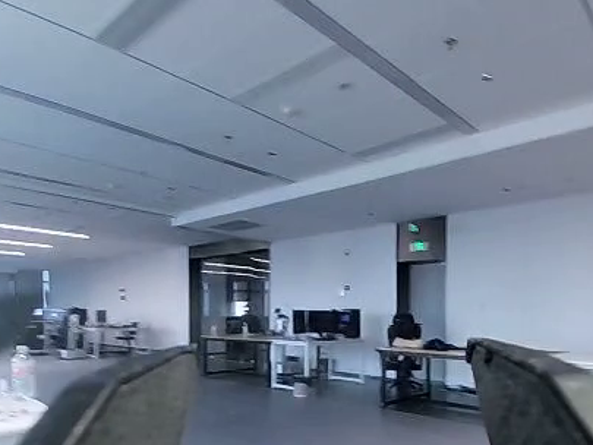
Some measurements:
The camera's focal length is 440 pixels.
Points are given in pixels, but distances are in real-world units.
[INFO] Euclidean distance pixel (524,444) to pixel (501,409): 10 millimetres
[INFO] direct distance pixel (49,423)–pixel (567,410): 75 millimetres
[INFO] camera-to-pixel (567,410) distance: 57 millimetres
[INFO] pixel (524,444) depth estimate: 66 millimetres
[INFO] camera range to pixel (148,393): 77 millimetres
